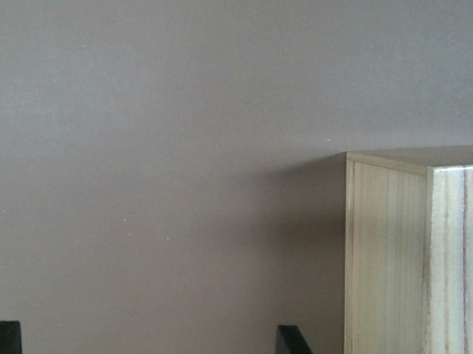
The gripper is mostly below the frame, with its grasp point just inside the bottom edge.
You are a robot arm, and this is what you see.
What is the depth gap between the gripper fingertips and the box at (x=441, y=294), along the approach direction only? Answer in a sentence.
The forward offset of the box at (x=441, y=294) from the gripper's fingertips along the tool axis is 22.8 centimeters.

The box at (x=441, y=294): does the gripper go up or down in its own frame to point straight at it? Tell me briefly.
It's down in the gripper's frame.

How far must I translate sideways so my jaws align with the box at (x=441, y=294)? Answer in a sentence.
To be in line with the box at (x=441, y=294), the fingertips should slide 25.4 centimeters to the right.

